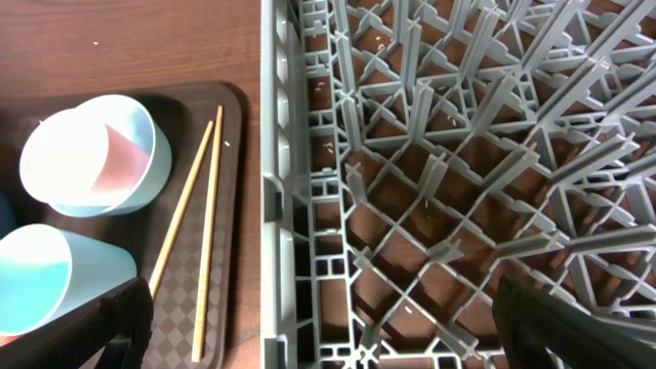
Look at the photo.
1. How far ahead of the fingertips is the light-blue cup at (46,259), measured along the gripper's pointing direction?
5.9in
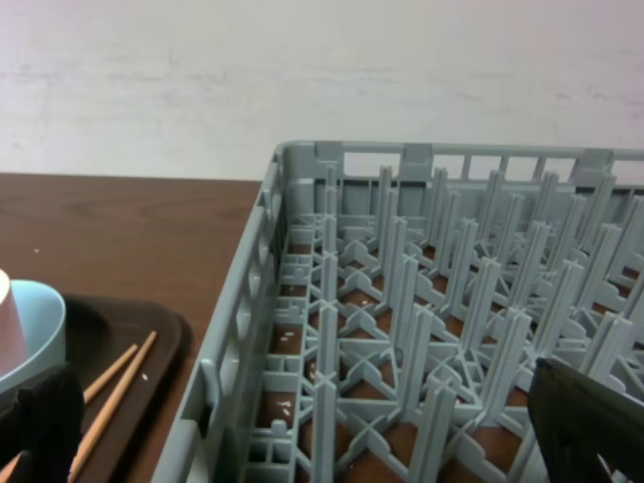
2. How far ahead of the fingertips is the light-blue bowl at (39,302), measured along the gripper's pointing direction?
7.8in
